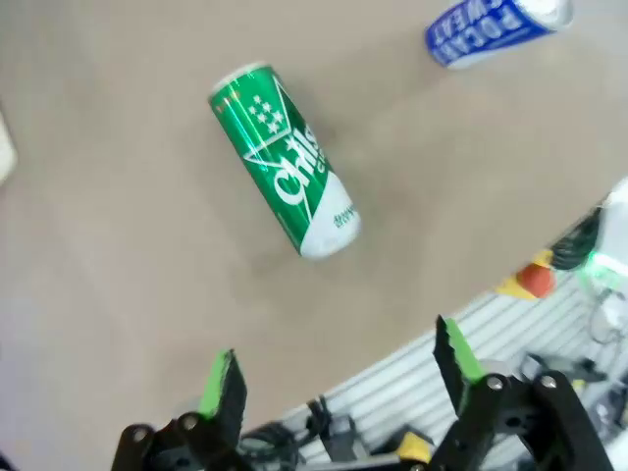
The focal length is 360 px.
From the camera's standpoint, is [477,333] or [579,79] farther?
[477,333]

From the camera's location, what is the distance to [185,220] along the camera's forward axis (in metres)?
0.272

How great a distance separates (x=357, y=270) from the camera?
29.3 centimetres

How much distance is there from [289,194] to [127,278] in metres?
0.166

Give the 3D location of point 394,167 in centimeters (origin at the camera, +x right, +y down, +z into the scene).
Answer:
(6.4, -6.0, 27.9)

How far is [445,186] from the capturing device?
0.286 metres

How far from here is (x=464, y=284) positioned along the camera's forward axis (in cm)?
30.5

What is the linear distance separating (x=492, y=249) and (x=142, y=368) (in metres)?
0.345

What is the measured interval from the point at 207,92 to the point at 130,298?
186mm

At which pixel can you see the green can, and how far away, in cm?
(285, 177), 22.3 cm

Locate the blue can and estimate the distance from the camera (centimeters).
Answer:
[496, 22], 16.5 centimeters

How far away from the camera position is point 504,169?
288 millimetres

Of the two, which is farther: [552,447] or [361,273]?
[361,273]

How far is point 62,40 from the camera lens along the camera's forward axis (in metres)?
0.225

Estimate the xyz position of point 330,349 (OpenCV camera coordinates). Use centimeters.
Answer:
(1.3, 9.6, 30.5)

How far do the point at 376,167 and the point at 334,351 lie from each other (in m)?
0.163

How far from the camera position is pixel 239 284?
28.7cm

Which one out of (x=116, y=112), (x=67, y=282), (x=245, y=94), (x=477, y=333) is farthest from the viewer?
(x=477, y=333)

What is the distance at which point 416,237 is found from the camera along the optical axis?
0.292 m
